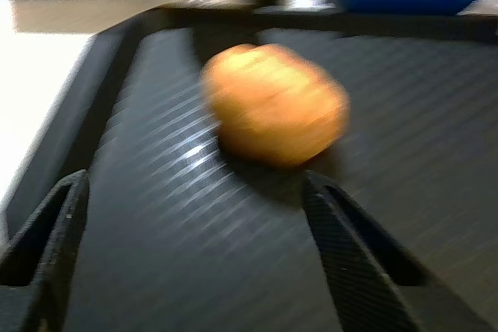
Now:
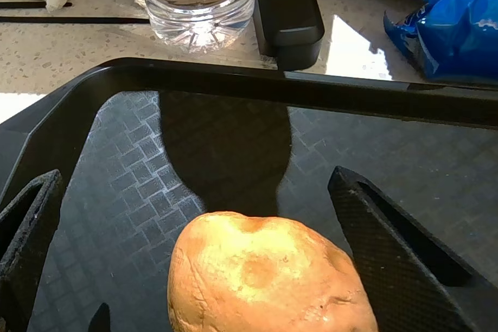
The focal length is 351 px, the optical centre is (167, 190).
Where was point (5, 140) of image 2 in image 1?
[96, 49]
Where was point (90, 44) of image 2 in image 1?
[140, 9]
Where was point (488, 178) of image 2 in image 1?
[389, 68]
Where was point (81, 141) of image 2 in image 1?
[139, 59]
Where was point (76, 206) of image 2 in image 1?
[138, 92]
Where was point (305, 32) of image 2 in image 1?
out of view
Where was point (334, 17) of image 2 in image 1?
out of view
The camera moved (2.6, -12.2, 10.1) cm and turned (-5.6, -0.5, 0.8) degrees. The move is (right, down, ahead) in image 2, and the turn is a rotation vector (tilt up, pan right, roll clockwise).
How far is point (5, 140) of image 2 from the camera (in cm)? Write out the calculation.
Match in image 1: (96, 49)
Lens distortion: small
Corrected for the turn = (96, 49) rotated by (5.6, 0.5, -0.8) degrees = (94, 9)
Disparity in y = 9 − 140 = -131 px
Pixels from centre = 9 − 190 = -181 px
Depth = (focal length × move down − pixels from centre × move ahead) ÷ disparity = (351 × (-12.2) − (-181) × 10.1) ÷ (-131) = (-4282.2 − (-1828.1)) ÷ (-131) = -2454.1 ÷ (-131) = 18.7 cm
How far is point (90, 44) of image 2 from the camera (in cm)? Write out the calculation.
Match in image 1: (140, 9)
Lens distortion: small
Corrected for the turn = (140, 9) rotated by (5.6, 0.5, -0.8) degrees = (139, -36)
Disparity in y = -36 − 44 = -80 px
Pixels from centre = -36 − 190 = -226 px
Depth = (focal length × move down − pixels from centre × move ahead) ÷ disparity = (351 × (-12.2) − (-226) × 10.1) ÷ (-80) = (-4282.2 − (-2282.6)) ÷ (-80) = -1999.6 ÷ (-80) = 25.0 cm
